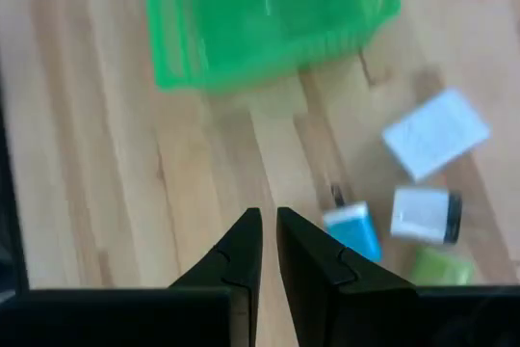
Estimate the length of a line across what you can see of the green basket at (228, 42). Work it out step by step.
Actual size ~ 14.1 cm
Opposite edges: (151, 44), (363, 44)
Size in pixels = 363 - 151 = 212 px
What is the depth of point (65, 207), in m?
0.309
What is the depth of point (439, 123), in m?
0.179
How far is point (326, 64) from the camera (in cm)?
22.5
